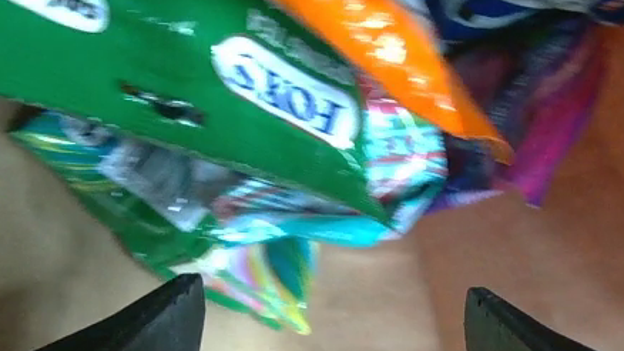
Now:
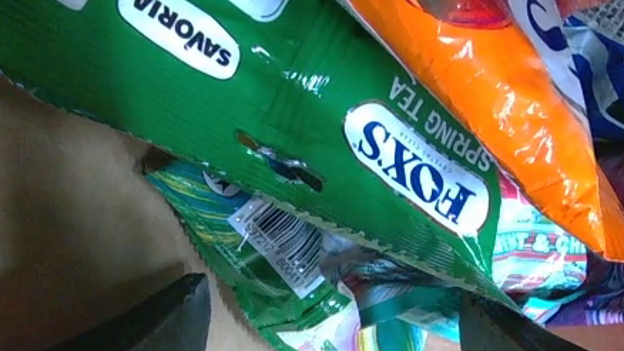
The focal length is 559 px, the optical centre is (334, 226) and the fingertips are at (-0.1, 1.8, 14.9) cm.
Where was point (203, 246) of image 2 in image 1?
[80, 197]
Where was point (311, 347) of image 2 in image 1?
[206, 275]
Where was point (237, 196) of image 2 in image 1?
[105, 144]
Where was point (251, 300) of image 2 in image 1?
[141, 242]
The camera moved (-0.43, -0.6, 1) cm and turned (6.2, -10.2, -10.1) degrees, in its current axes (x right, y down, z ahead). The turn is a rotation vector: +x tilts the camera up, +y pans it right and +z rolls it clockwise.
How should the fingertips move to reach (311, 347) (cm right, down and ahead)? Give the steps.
Same point in image 1: (206, 275)
Lens distortion: small
Corrected for the turn = (206, 275) rotated by (-6.2, 10.2, 10.1) degrees = (294, 320)
Shift in y = 320 - 347 = -27 px
Pixels from centre = 320 - 226 = 94 px
Depth = (focal length * move down - pixels from centre * move ahead) / shift = (559 * (-0.6) - 94 * 1) / (-27) = (-335.4 - 94) / (-27) = -429.4 / (-27) = 15.9 cm
Right of the camera = (x - centre x) * depth / focal length = (311 - 334) * 15.9 / 559 = -0.7 cm
Down from the camera = (y - centre y) * depth / focal length = (347 - 226) * 15.9 / 559 = 3.4 cm
From the fingertips = (right, down, depth) - fingertips = (-0.7, 3.4, 15.9) - (-0.1, 1.8, 14.9) = (-0.6, 1.6, 1.0) cm
Between the fingers? maybe
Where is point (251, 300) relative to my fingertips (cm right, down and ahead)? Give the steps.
Same point in image 1: (141, 242)
Lens distortion: small
Corrected for the turn = (141, 242) rotated by (-6.2, 10.2, 10.1) degrees = (241, 276)
Shift in y = 276 - 300 = -24 px
Pixels from centre = 276 - 226 = 50 px
Depth = (focal length * move down - pixels from centre * move ahead) / shift = (559 * (-0.6) - 50 * 1) / (-24) = (-335.4 - 50) / (-24) = -385.4 / (-24) = 16.1 cm
Right of the camera = (x - centre x) * depth / focal length = (251 - 334) * 16.1 / 559 = -2.4 cm
Down from the camera = (y - centre y) * depth / focal length = (300 - 226) * 16.1 / 559 = 2.1 cm
From the fingertips = (right, down, depth) - fingertips = (-2.4, 2.1, 16.1) - (-0.1, 1.8, 14.9) = (-2.3, 0.3, 1.2) cm
Between the fingers? maybe
